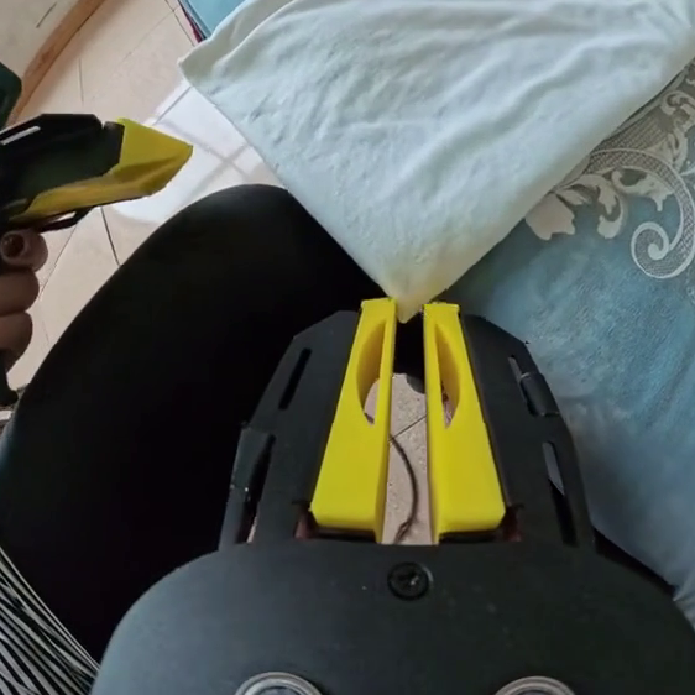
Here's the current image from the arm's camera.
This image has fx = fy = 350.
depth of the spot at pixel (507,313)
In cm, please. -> 23.5 cm
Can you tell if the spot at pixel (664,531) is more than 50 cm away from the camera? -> No
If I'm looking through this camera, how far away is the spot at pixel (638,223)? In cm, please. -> 19.6 cm
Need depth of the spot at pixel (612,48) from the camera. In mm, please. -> 168 mm
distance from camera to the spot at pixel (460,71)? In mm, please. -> 208 mm
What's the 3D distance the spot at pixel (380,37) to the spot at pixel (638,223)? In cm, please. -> 26.7 cm
